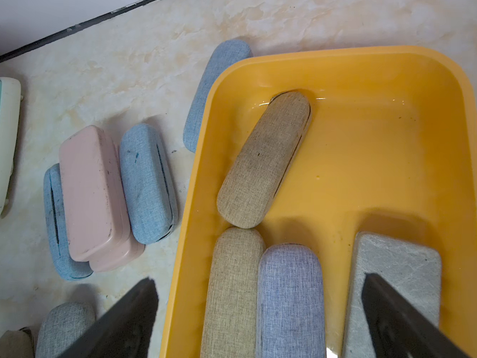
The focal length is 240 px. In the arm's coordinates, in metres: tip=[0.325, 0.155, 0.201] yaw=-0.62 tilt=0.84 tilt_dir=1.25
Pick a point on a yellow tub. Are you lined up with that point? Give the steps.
Yellow tub: at (386, 173)
Where the gripper would land if lowered straight down: (311, 265)
Offset right in the picture ≈ 0.082 m
Offset up in the picture ≈ 0.088 m
Picture right, in the arm's axes = (cos(yaw), sin(yaw)) = (cos(-0.62), sin(-0.62)) = (0.814, -0.581)
Picture up, in the arm's axes = (-sin(yaw), cos(yaw)) = (0.581, 0.814)
Move = offset right × picture right + offset up × picture up = 0.082 × (0.814, -0.581) + 0.088 × (0.581, 0.814) = (0.118, 0.024) m
Target = tip + move = (0.325, 0.155) + (0.118, 0.024) = (0.443, 0.179) m
Length of the move = √(0.118² + 0.024²) = 0.120 m
Lined up (within 0.02 m)? 0.120 ≥ 0.02, so no
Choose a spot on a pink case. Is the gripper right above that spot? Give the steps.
Pink case: at (96, 213)
Where the gripper would land if lowered straight down: (311, 265)
Offset right in the picture ≈ -0.260 m
Offset up in the picture ≈ 0.051 m
Picture right, in the arm's axes = (cos(yaw), sin(yaw)) = (cos(-0.62), sin(-0.62)) = (0.814, -0.581)
Picture up, in the arm's axes = (-sin(yaw), cos(yaw)) = (0.581, 0.814)
Move = offset right × picture right + offset up × picture up = -0.260 × (0.814, -0.581) + 0.051 × (0.581, 0.814) = (-0.182, 0.193) m
Target = tip + move = (0.325, 0.155) + (-0.182, 0.193) = (0.143, 0.348) m
Length of the move = √((-0.182)² + 0.193²) = 0.265 m
Lined up (within 0.02 m)? 0.265 ≥ 0.02, so no
